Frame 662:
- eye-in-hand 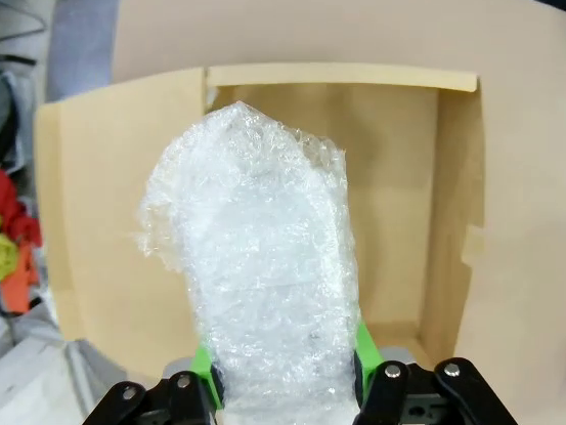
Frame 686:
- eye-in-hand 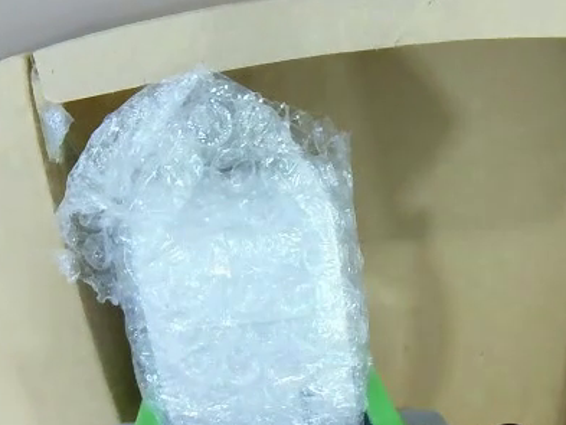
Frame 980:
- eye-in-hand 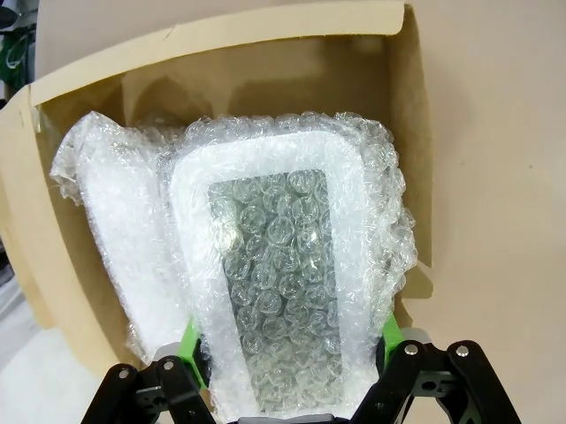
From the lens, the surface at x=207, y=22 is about 9.6 centimeters away.
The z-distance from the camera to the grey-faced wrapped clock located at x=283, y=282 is 10.8 centimeters.
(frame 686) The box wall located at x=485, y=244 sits 21.0 centimeters from the camera.
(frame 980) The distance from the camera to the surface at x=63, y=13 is 18.0 centimeters.
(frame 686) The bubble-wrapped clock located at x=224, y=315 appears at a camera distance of 11.0 centimeters.
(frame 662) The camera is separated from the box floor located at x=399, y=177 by 31.6 centimeters.
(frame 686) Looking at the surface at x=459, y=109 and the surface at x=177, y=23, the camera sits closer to the surface at x=177, y=23.
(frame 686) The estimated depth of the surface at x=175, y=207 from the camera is 10.4 centimeters.
